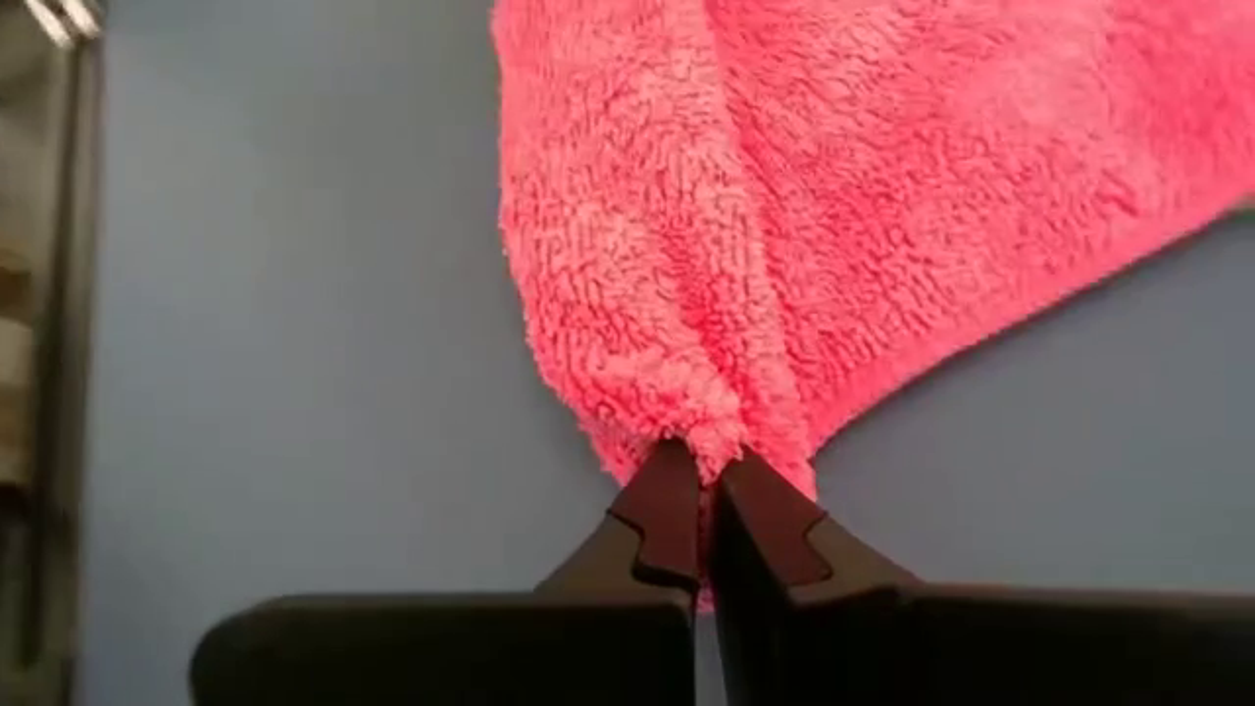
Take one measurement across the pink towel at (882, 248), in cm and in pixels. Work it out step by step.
True size: about 12.8 cm
Edges: (506, 248), (1157, 248)
Size in the image = 1157 - 506 = 651 px
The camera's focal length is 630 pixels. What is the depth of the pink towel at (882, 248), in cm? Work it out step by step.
Distance from the camera = focal length * true size / size in the image = 630 * 12.8 / 651 = 12.4 cm
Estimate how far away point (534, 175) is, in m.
0.138
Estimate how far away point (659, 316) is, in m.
0.115
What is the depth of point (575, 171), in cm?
13.5
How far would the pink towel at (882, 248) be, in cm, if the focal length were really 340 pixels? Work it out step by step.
Distance from the camera = focal length * true size / size in the image = 340 * 12.8 / 651 = 6.7 cm
